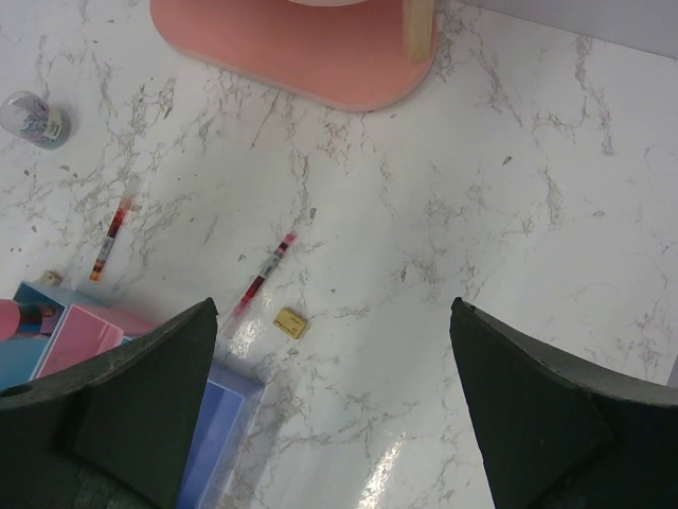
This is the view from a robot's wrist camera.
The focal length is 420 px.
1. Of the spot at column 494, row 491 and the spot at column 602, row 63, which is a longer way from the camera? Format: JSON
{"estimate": "spot at column 602, row 63"}
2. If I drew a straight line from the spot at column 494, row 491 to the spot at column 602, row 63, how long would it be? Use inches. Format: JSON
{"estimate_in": 20.8}
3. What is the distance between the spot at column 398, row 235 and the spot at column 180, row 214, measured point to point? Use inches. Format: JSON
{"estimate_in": 10.8}
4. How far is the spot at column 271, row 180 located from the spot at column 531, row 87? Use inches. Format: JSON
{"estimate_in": 12.8}
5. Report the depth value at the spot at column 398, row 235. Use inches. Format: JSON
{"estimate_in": 18.6}
